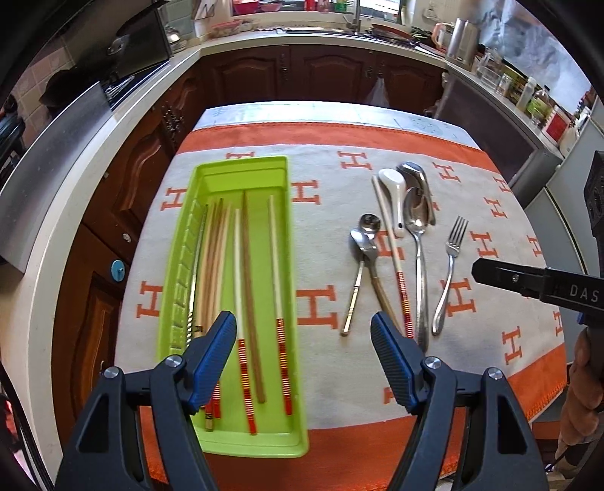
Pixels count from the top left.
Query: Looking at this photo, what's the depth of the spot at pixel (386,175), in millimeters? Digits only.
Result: 295
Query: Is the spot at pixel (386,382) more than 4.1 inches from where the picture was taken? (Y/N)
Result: Y.
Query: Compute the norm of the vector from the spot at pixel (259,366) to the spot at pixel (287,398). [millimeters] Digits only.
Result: 38
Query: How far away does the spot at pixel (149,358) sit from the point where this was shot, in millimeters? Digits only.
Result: 187
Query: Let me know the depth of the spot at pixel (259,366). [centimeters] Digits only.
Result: 18.9
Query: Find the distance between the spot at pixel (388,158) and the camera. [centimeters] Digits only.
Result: 33.5
